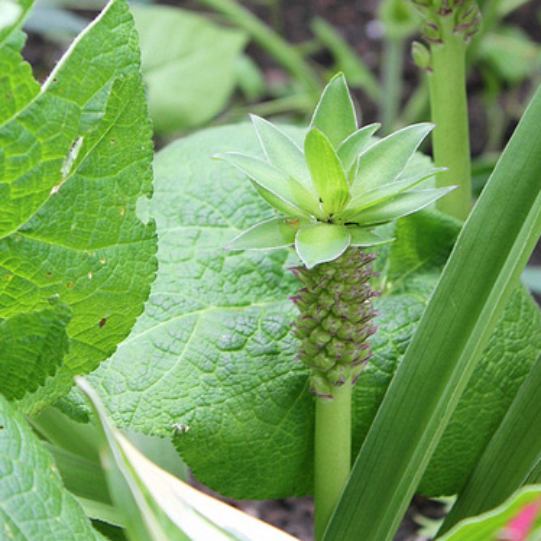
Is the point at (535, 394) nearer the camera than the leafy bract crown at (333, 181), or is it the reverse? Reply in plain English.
The leafy bract crown at (333, 181).
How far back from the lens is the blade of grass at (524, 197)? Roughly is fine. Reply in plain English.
I'd say 52 centimetres.
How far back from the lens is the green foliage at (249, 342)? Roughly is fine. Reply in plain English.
54 centimetres.
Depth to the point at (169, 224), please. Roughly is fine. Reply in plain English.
About 58 centimetres from the camera.
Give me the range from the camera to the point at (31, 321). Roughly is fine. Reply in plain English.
Somewhere near 47 centimetres.
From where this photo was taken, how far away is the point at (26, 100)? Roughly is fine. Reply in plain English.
About 47 centimetres.
